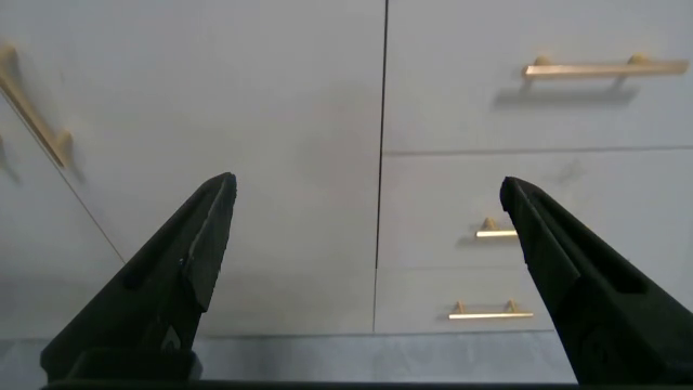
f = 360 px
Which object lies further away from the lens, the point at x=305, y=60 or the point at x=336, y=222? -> The point at x=336, y=222.
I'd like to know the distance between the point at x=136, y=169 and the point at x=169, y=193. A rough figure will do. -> Around 5cm.
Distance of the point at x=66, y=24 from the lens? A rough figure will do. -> Around 30cm.
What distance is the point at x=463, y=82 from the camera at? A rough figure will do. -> Around 32cm.
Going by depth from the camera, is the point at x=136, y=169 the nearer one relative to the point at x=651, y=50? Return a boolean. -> False
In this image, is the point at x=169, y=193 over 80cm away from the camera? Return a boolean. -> False
